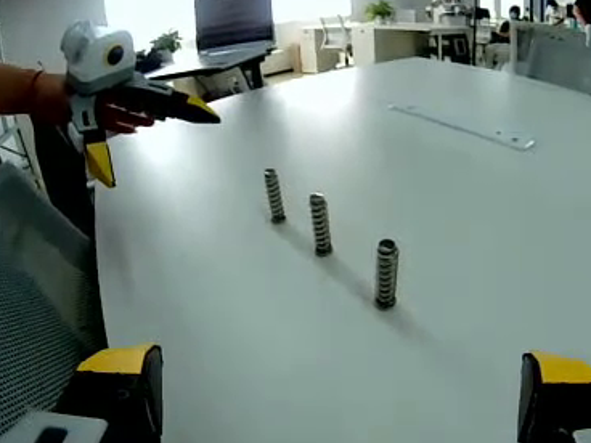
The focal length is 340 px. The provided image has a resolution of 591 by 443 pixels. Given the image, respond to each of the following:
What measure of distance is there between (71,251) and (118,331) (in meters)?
0.160

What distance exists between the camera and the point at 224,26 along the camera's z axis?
98.9 cm

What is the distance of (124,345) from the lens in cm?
24.3

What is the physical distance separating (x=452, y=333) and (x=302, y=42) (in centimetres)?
507.1

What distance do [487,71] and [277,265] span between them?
3.384 feet

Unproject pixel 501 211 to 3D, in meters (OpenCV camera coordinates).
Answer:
(0.221, -0.008, 0.319)

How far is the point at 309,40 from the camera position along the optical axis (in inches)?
172.95

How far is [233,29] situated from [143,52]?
2.142 metres

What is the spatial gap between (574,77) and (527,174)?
2.571 feet

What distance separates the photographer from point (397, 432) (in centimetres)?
16.7

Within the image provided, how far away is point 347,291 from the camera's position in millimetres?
269

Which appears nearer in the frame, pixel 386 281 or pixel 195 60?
pixel 386 281

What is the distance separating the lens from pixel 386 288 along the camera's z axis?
0.775 feet

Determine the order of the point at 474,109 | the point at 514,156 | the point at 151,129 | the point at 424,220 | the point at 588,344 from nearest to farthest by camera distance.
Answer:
the point at 588,344 → the point at 424,220 → the point at 514,156 → the point at 474,109 → the point at 151,129

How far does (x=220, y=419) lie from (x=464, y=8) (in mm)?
4630

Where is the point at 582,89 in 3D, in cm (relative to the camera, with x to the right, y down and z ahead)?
(89.3, -40.4, 72.6)

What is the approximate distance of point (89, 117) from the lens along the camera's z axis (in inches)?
11.33

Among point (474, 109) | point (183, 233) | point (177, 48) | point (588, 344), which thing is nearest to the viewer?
point (588, 344)

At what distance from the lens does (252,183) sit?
44.2cm

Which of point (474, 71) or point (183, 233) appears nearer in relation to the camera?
point (183, 233)

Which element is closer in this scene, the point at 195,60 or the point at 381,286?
the point at 381,286

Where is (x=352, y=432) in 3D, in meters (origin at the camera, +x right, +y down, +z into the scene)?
(0.030, 0.126, 0.173)

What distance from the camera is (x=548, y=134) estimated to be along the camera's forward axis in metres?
0.468
